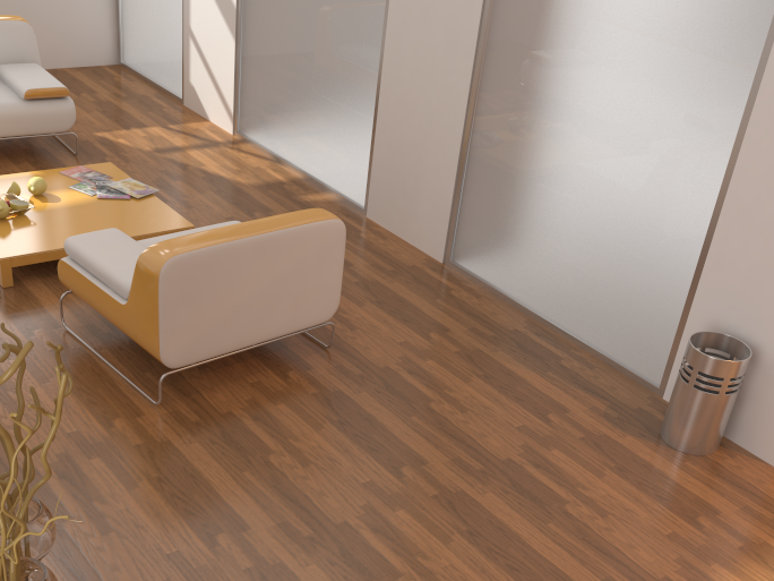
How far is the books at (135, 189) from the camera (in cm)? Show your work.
Edge pixels: (106, 182), (157, 190)
Actual size: about 27.9 cm
Size in the image = sqrt((157 - 106)^2 + (190 - 182)^2) = 52 px
Focal length: about 1000 px
Depth = focal length * actual size / size in the image = 1000 * 27.9 / 52 = 536.5 cm
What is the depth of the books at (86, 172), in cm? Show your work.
Edge pixels: (60, 171), (113, 179)
Actual size: about 29.5 cm
Size in the image = sqrt((113 - 60)^2 + (179 - 171)^2) = 54 px
Depth = focal length * actual size / size in the image = 1000 * 29.5 / 54 = 546.3 cm
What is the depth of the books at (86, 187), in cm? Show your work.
Edge pixels: (69, 186), (96, 190)
Actual size: about 15.0 cm
Size in the image = sqrt((96 - 69)^2 + (190 - 186)^2) = 27 px
Depth = focal length * actual size / size in the image = 1000 * 15.0 / 27 = 555.6 cm
